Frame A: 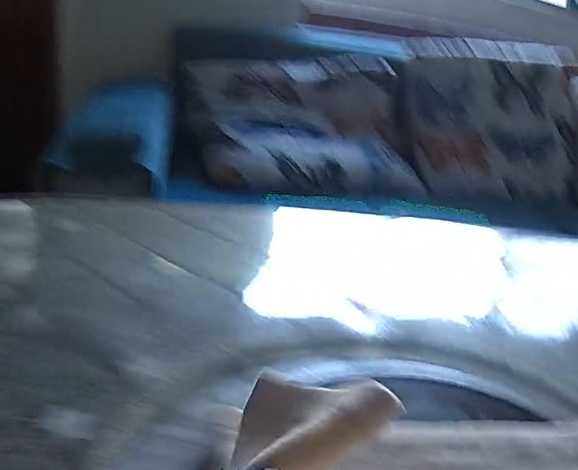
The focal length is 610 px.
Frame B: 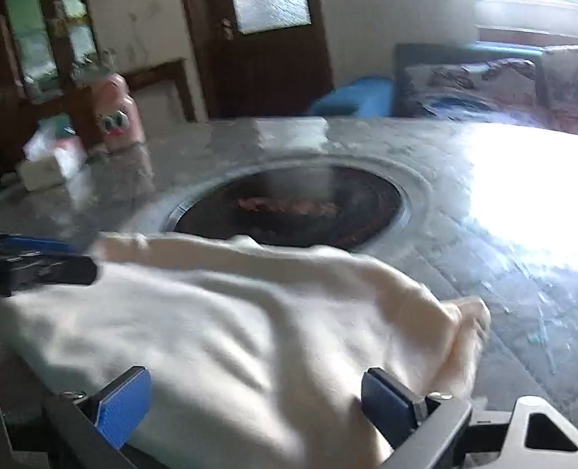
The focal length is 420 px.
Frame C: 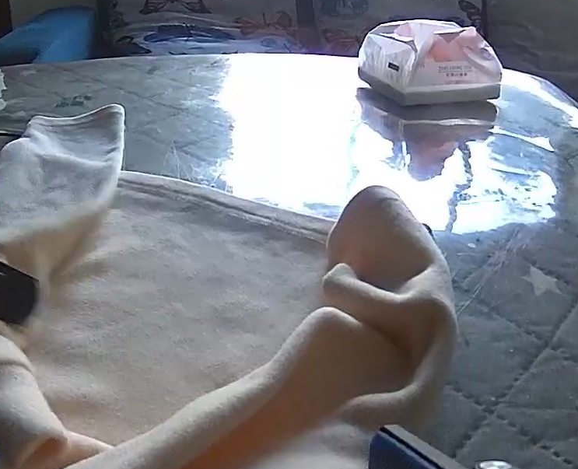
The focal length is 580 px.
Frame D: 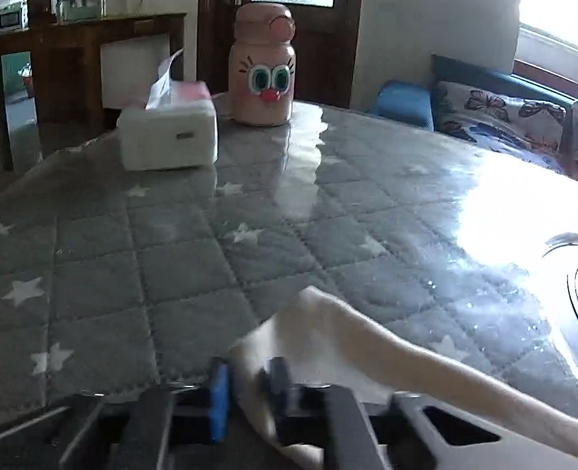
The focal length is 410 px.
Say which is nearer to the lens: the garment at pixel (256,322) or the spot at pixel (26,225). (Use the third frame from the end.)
garment at pixel (256,322)
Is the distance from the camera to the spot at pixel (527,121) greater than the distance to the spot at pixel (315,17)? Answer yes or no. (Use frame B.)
no
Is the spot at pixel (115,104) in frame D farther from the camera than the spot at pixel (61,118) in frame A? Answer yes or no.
yes
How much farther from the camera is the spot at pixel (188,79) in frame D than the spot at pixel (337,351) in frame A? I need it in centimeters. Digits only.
179.7
